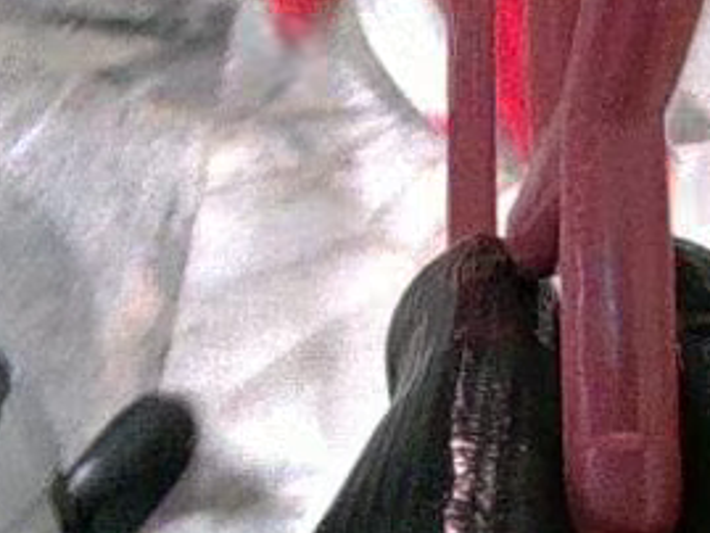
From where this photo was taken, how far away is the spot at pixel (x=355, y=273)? About 83.2 cm from the camera.
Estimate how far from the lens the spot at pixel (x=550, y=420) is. About 6.5 cm from the camera.
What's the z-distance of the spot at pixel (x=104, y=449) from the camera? About 77.5 cm from the camera.
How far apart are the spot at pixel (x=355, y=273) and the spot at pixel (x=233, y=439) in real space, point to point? Looks like 15.3 cm.
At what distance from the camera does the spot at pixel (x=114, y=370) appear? 83.3 cm.
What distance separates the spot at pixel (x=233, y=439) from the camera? Close to 79.9 cm.
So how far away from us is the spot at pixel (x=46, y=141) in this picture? The spot at pixel (x=46, y=141) sits about 91.6 cm away.
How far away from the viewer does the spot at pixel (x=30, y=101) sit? About 93.2 cm.
